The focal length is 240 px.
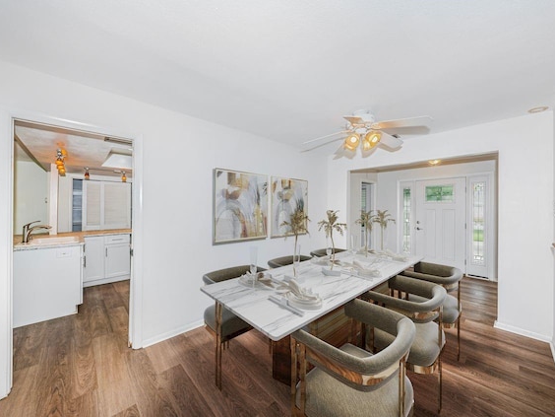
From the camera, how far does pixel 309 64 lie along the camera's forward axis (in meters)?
1.67

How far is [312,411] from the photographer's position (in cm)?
114

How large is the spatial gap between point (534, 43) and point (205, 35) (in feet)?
6.62

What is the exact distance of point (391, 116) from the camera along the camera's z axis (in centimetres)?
256

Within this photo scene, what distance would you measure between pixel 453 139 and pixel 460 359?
254cm

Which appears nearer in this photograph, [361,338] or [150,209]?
[361,338]

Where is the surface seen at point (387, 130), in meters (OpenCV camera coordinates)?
(1.32, -0.93, 2.78)

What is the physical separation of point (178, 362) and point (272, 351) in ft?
2.81

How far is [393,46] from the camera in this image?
1.46 meters

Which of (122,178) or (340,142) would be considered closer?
(340,142)

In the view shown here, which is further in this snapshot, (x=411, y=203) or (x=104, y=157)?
(x=411, y=203)

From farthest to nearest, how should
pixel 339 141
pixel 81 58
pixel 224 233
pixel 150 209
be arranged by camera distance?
1. pixel 339 141
2. pixel 224 233
3. pixel 150 209
4. pixel 81 58

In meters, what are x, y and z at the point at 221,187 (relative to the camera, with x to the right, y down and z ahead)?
(-0.69, -0.26, 2.96)

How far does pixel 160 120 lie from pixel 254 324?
2264 mm

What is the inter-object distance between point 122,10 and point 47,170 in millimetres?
5209

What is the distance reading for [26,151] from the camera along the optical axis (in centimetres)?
367

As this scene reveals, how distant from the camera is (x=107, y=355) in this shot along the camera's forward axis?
2275 millimetres

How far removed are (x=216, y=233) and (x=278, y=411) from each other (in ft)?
6.11

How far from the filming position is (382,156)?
370 centimetres

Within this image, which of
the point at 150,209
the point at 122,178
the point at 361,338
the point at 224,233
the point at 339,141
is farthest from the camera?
the point at 122,178

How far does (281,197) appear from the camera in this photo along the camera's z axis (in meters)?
3.70

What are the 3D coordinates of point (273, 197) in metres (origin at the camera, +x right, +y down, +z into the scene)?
(-0.06, -0.16, 3.57)

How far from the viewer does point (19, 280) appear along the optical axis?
9.31 ft
